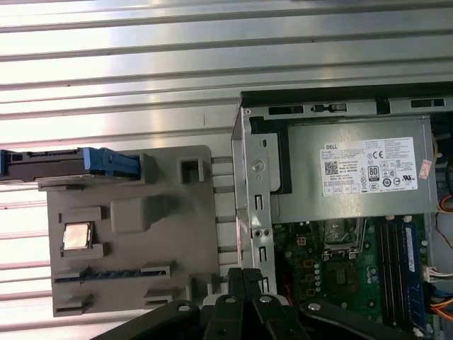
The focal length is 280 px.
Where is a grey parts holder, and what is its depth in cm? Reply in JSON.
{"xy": [150, 256], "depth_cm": 36.5}
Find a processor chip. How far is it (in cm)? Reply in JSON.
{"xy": [78, 233], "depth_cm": 35.6}
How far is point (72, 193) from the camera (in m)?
0.364
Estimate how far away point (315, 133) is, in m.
0.222
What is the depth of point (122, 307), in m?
0.362
